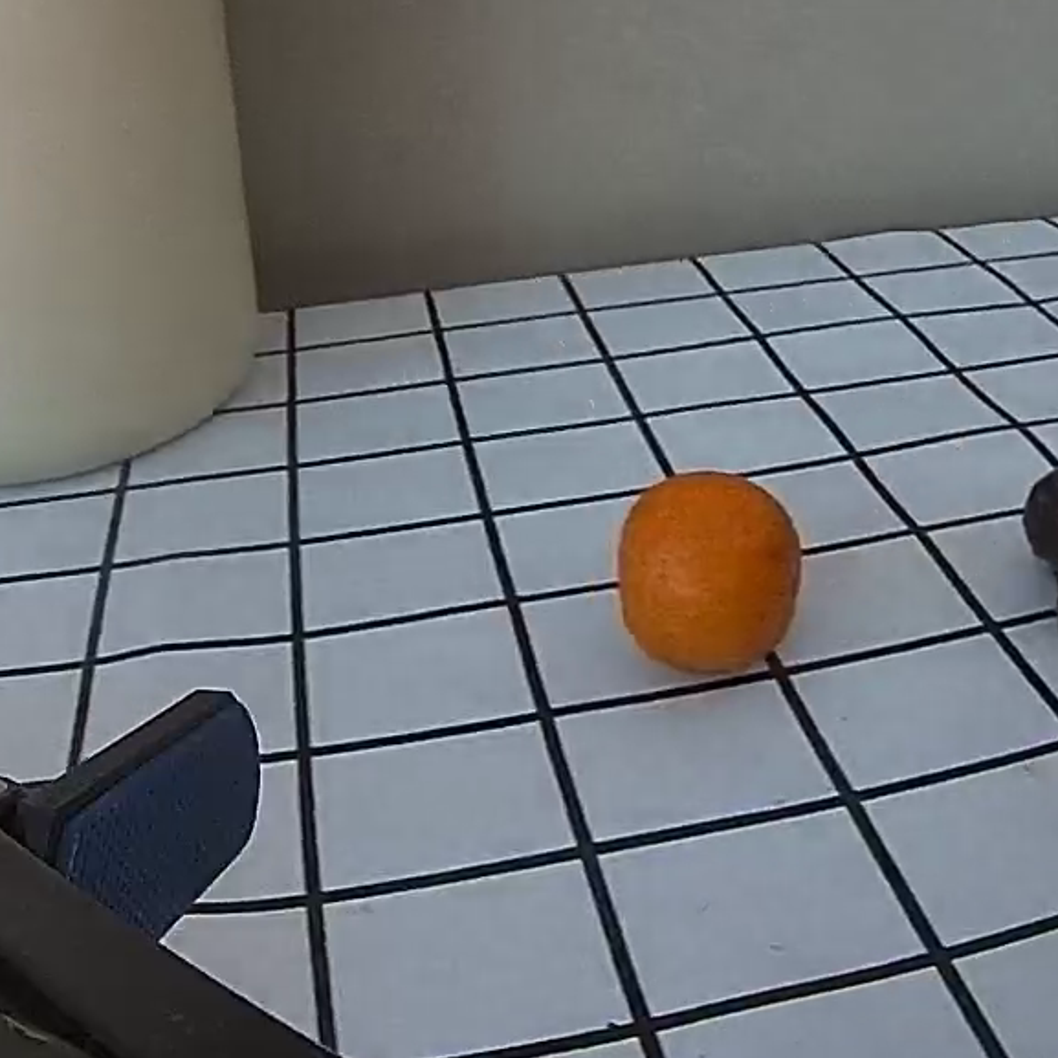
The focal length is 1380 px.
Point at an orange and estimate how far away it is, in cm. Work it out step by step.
Location: (706, 545)
Edge pixels: (709, 473), (709, 673)
Apparent size = 673 - 473 = 200 px
True size ≈ 3.8 cm
Depth = focal length · true size / apparent size = 1380 · 3.8 / 200 = 26.2 cm
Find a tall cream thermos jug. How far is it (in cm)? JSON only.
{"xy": [2, 65], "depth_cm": 30.1}
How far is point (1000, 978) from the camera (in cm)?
19.5
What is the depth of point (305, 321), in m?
0.446
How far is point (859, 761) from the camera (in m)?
0.246
